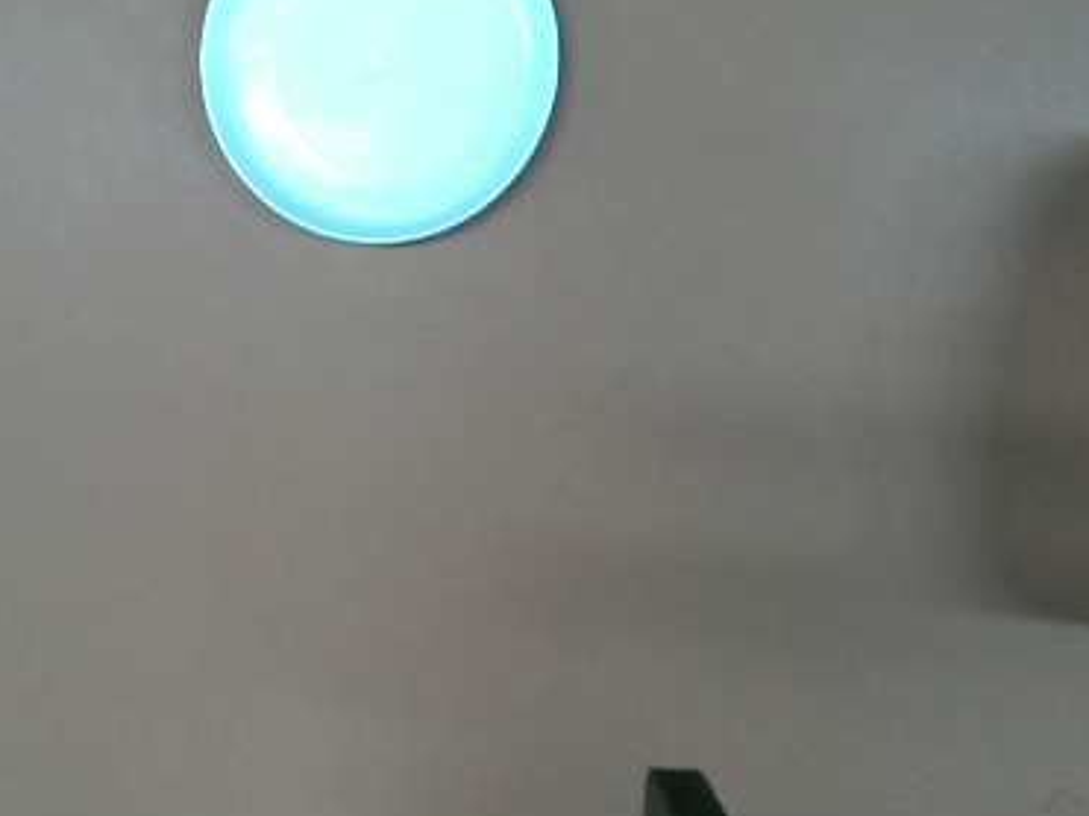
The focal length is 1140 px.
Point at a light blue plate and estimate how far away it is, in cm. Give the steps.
Position in the image: (380, 45)
Endpoints: (201, 58), (556, 58)
Span in the image = 556 - 201 = 355 px
Physical span ≈ 18.4 cm
Distance = focal length × physical span / span in the image = 1140 × 18.4 / 355 = 59.1 cm
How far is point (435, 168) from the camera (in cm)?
60.2
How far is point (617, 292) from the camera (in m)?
0.608
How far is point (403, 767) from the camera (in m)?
0.655
